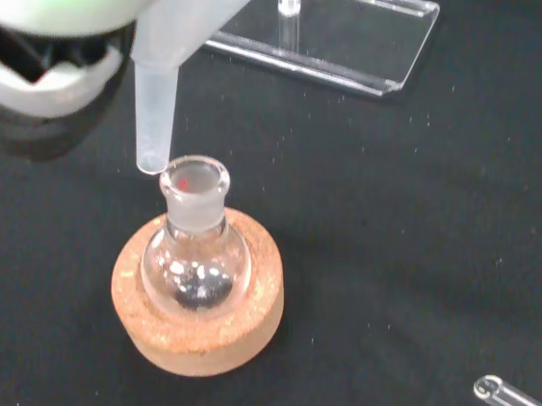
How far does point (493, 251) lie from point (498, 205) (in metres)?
0.03

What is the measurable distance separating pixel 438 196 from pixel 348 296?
0.09 metres

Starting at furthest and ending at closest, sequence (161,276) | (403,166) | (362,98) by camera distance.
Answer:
1. (362,98)
2. (403,166)
3. (161,276)

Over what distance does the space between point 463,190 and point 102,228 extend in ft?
0.67

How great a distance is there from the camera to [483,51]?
0.41 meters

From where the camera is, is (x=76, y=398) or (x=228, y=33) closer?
(x=76, y=398)

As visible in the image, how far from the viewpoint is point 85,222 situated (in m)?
0.33

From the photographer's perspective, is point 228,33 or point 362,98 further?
point 228,33

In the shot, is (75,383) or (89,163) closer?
(75,383)

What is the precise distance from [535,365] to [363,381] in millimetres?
81

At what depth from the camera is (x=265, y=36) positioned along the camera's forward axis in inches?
16.56

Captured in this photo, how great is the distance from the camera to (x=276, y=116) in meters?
0.38

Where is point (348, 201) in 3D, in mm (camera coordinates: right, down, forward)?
(44, -1, 334)

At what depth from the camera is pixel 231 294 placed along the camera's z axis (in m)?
0.26

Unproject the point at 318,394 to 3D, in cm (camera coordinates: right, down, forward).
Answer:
(2.2, 8.8, 26.8)

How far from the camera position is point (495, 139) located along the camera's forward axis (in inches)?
14.18

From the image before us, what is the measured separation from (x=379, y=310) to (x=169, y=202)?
0.12m

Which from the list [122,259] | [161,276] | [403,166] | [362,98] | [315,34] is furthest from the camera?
[315,34]

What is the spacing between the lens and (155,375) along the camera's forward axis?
275mm

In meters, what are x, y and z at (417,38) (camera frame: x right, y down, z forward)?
(0.103, -0.116, 0.416)

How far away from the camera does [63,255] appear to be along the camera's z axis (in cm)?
31.6

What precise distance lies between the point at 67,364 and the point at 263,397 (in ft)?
0.31

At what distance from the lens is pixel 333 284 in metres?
0.30
